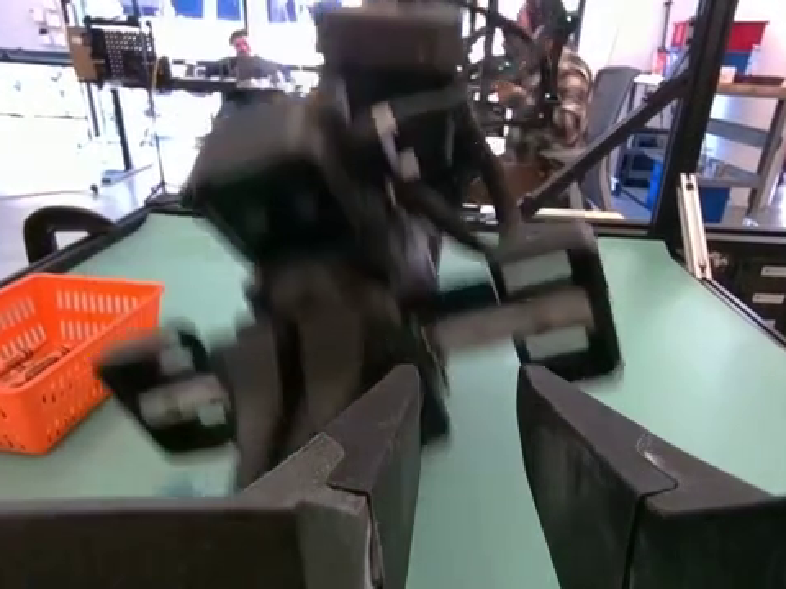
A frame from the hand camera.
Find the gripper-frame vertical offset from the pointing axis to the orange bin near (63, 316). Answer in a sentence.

In gripper coordinates, the vertical correction needed to align with the orange bin near (63, 316) is 0.106 meters down.

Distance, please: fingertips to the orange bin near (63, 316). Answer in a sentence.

The gap between the jaw tips and the orange bin near (63, 316) is about 0.445 meters.

